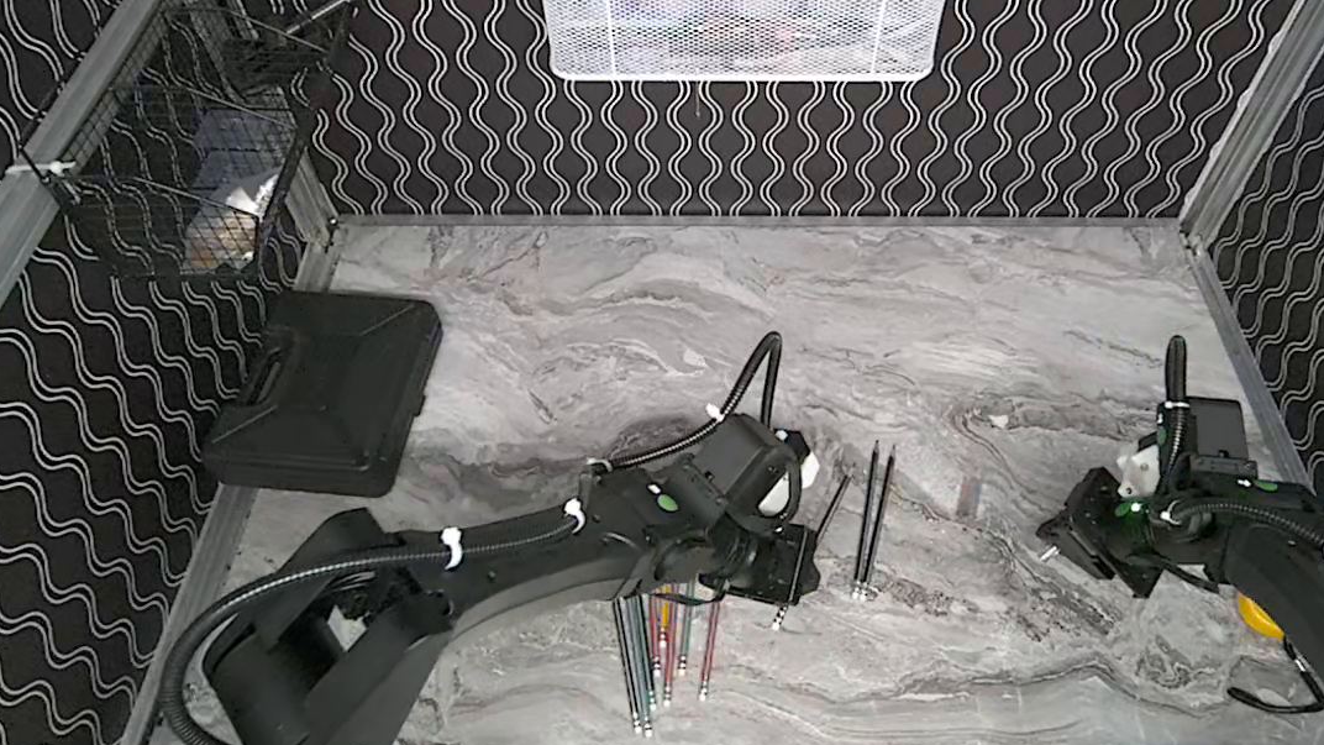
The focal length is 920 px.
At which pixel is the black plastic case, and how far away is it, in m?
(342, 376), 1.005 m
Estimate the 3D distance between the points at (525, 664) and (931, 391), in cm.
53.1
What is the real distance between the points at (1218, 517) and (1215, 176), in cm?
70.8
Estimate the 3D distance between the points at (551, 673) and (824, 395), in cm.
41.9
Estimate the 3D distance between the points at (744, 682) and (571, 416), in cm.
34.9
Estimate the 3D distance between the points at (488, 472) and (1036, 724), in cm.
59.6
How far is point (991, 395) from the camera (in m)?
1.060
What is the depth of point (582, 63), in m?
0.919
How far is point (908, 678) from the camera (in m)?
0.862
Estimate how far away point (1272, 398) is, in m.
1.115
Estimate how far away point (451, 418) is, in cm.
104.1
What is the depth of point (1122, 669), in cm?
86.8
